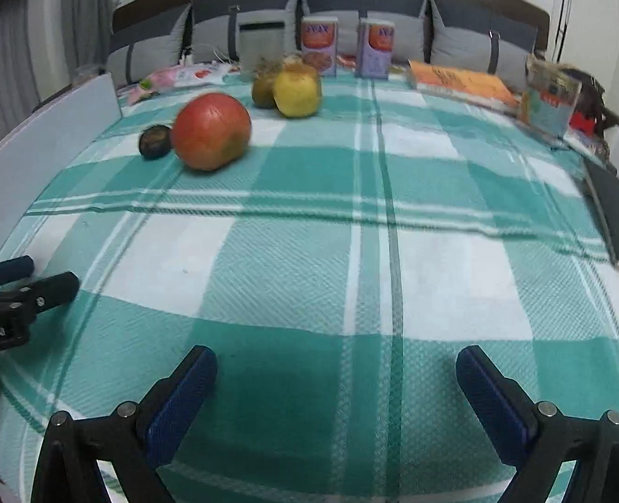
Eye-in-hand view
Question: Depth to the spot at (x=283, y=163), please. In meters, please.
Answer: 0.229 meters.

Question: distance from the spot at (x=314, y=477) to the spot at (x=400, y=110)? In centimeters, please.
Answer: 37.8 centimeters.

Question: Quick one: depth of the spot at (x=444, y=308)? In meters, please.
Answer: 0.131 meters.

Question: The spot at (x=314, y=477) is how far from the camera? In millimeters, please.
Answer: 82 millimeters.

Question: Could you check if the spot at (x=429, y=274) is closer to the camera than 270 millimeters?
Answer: Yep.

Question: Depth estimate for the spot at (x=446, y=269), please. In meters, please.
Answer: 0.148 meters.

